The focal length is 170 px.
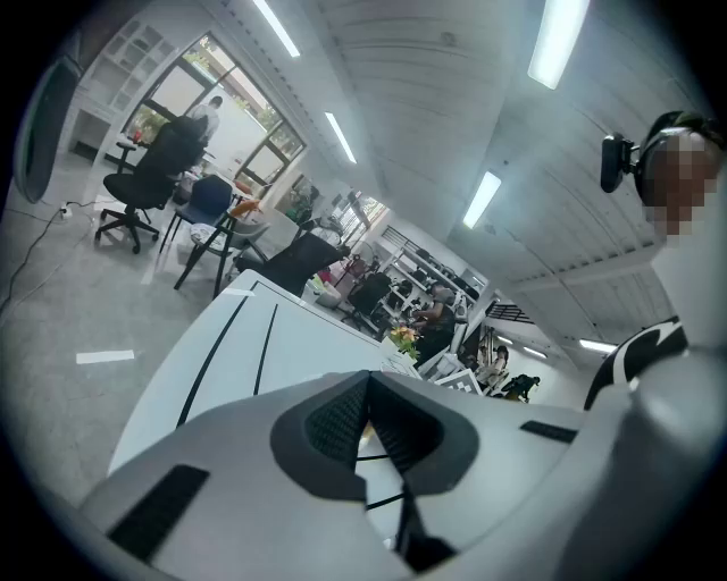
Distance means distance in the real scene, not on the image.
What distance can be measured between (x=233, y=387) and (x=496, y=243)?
3.601 meters

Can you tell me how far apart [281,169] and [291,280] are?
4130 mm

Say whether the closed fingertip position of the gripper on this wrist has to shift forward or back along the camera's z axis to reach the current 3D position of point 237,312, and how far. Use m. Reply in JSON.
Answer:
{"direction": "forward", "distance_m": 0.188}

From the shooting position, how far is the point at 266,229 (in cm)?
126.8

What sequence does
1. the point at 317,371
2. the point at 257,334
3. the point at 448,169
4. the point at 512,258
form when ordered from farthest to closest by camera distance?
the point at 512,258 > the point at 448,169 > the point at 317,371 > the point at 257,334

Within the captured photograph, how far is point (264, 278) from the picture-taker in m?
0.494

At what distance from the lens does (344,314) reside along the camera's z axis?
316.1 cm

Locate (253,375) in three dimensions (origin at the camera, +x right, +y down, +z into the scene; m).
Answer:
(-0.171, 0.130, 0.219)

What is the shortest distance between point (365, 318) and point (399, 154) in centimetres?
300.8

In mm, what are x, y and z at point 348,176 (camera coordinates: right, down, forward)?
(-509, -3235, 4342)

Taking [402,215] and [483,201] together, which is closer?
[483,201]

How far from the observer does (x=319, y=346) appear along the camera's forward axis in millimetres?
418

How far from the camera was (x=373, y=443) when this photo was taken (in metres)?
0.244

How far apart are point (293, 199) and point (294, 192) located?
0.586 ft

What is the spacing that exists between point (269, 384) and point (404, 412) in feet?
0.795

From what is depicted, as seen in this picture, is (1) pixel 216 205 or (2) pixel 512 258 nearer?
(1) pixel 216 205

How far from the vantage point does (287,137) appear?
3.045 meters

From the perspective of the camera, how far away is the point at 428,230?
4100 mm

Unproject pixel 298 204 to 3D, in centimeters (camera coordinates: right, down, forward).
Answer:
(-164.7, -207.5, 376.0)

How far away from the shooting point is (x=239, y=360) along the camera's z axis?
0.717 feet

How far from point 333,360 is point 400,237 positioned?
443.8 cm

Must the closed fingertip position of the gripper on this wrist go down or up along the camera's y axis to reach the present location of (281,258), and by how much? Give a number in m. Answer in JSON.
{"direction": "up", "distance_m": 0.261}

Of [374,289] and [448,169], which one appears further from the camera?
[374,289]

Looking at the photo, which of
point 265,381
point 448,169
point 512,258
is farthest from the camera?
point 512,258

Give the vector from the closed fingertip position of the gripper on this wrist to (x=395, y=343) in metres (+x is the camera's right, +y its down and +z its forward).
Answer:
(0.107, 0.153, 0.531)

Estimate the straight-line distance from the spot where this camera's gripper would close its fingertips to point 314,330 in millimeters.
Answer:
391

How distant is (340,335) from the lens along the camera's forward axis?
55.6 centimetres
